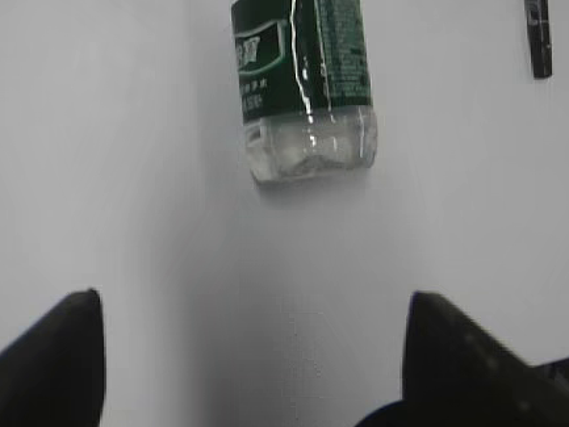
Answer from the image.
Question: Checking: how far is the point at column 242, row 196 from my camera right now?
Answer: Roughly 31.9 centimeters.

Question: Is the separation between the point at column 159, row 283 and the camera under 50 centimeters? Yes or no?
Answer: Yes.

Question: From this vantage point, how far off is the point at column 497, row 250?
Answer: Roughly 34.1 centimeters.

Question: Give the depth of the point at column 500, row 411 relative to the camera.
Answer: Roughly 8.5 centimeters.

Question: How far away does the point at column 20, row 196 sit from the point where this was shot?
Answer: Roughly 30.2 centimeters.

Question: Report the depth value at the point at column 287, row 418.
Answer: Roughly 32.6 centimeters.

